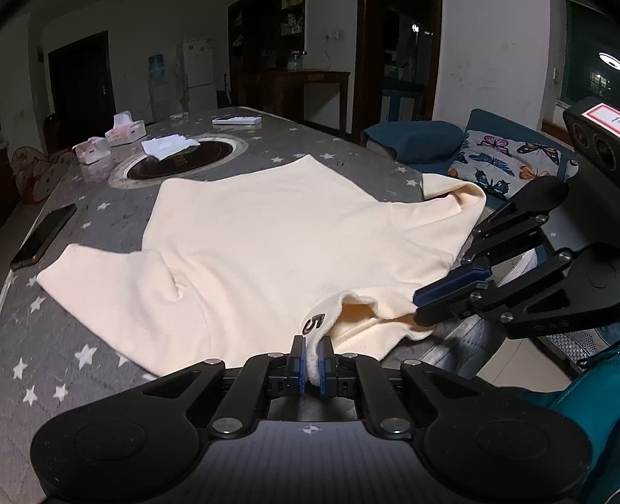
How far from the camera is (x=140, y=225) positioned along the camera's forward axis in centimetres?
32.5

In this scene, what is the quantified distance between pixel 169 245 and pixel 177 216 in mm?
61

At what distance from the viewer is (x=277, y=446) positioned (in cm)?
5.4

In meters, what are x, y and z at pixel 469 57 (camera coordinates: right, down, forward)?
(1.023, -1.391, 1.261)

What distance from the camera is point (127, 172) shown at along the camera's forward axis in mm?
499

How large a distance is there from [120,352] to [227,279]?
0.112m

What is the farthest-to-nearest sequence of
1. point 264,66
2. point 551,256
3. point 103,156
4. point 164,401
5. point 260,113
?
1. point 264,66
2. point 260,113
3. point 103,156
4. point 551,256
5. point 164,401

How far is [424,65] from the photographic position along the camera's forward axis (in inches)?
113.80

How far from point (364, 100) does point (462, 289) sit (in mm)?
2667

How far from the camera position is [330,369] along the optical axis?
0.353ft

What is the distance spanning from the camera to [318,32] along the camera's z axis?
85.64 inches

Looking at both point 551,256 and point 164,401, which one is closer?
point 164,401

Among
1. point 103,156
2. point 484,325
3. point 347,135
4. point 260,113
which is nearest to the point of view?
point 484,325

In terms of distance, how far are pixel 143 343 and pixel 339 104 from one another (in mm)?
2879

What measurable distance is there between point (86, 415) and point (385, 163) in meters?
0.530

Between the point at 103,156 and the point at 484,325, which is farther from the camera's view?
the point at 103,156

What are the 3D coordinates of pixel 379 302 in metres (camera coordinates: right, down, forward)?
(0.047, 0.021, 0.195)

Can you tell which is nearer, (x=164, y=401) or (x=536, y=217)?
(x=164, y=401)

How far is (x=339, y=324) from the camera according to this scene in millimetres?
187

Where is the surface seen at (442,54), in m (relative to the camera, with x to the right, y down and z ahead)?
(0.900, -1.504, 1.401)

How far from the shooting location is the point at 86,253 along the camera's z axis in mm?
262

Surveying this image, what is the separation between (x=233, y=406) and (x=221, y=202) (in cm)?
31.9

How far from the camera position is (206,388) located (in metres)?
0.078
